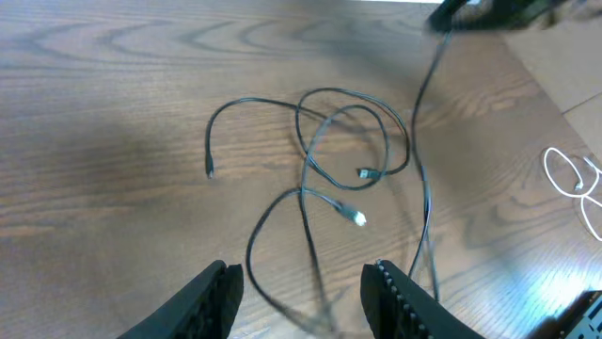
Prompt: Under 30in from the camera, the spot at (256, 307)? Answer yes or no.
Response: Yes.

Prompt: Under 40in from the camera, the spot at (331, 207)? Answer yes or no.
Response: Yes.

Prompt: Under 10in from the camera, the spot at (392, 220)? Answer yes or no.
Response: No.

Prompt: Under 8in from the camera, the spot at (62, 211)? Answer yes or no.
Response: No.

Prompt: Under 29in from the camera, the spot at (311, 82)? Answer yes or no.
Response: Yes.

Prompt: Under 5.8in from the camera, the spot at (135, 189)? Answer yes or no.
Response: No.

